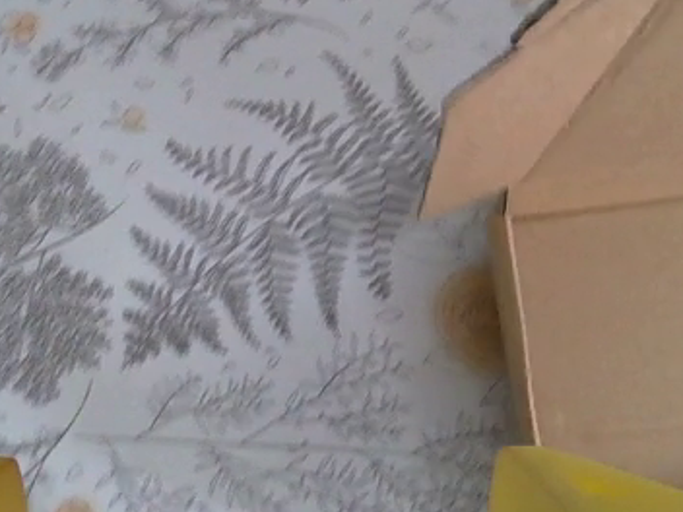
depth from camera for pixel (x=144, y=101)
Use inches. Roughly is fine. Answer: 12 inches
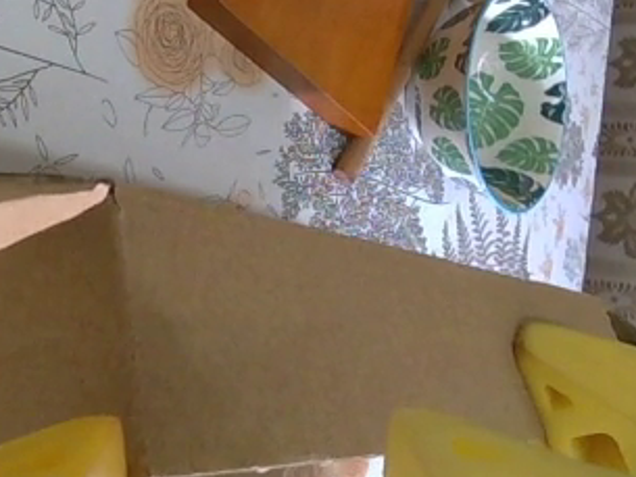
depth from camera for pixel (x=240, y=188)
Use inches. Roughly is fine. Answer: 14 inches
